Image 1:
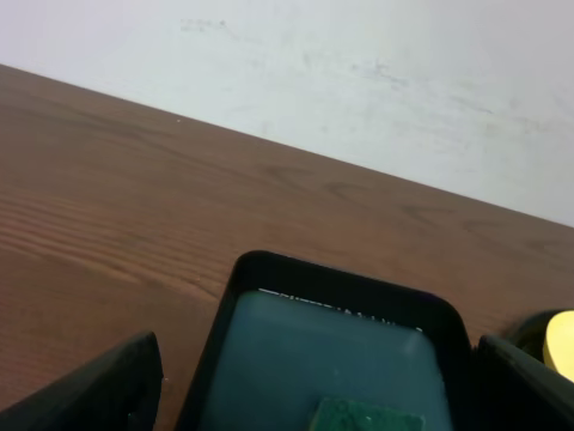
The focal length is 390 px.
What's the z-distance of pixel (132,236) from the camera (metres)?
0.35
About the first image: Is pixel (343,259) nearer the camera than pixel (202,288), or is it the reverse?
pixel (202,288)
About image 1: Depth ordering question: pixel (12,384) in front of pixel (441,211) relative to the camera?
Yes
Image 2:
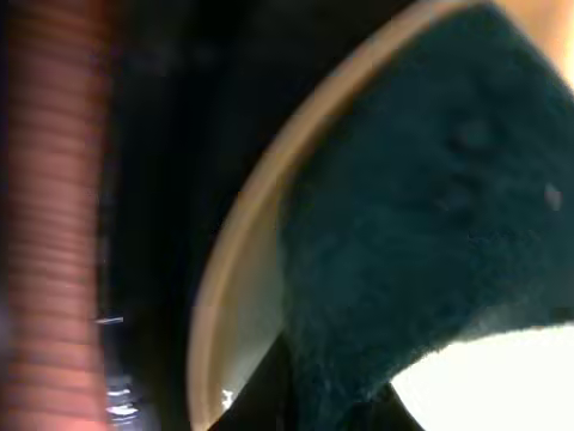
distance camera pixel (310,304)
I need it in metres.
0.08
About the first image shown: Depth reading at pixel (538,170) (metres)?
0.60
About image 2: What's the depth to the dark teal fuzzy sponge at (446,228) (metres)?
0.08
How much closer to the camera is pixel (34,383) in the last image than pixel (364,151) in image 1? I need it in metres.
0.49
